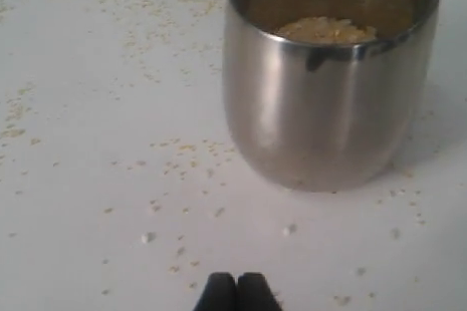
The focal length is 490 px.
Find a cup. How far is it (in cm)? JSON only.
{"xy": [320, 114], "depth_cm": 15.7}
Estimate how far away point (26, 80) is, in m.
0.262
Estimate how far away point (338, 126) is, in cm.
16.0
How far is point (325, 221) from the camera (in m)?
0.194
